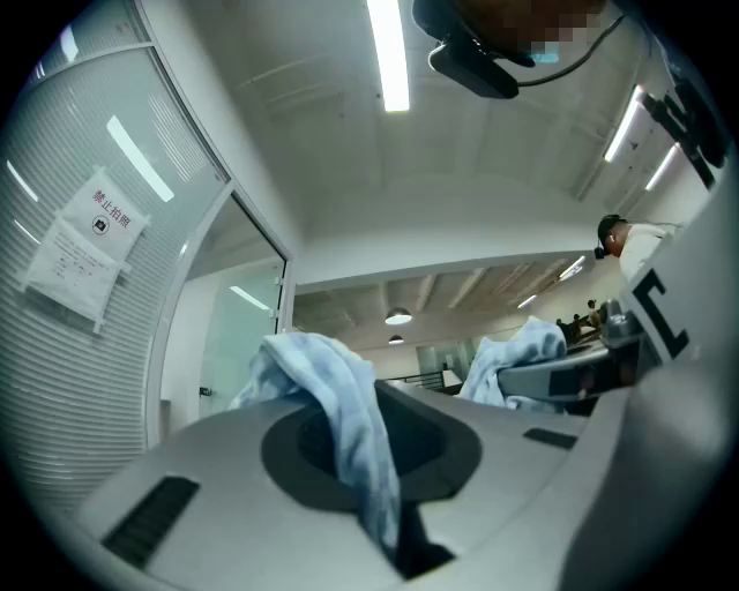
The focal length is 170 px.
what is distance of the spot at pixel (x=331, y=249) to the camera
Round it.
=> About 193 centimeters
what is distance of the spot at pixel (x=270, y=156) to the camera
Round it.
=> About 133 centimeters
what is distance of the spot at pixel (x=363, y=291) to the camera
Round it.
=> About 507 centimeters
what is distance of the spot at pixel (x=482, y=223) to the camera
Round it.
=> About 181 centimeters
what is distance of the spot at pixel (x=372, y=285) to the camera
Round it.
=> About 483 centimeters
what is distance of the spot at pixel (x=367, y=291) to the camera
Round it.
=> About 510 centimeters
